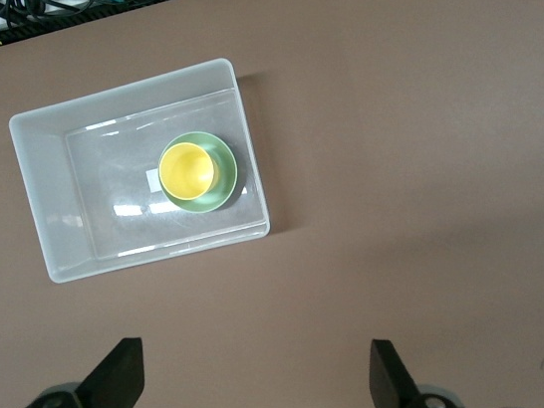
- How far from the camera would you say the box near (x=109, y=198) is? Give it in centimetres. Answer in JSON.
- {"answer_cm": 62.8}
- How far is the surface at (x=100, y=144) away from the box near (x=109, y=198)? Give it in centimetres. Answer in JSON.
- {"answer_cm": 8.7}
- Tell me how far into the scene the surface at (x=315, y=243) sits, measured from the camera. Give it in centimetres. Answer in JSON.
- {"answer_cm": 60.1}
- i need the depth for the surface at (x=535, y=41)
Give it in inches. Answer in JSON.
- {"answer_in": 22.2}
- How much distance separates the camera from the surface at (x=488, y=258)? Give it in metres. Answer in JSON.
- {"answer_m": 0.578}
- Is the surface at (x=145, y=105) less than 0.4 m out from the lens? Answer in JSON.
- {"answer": false}
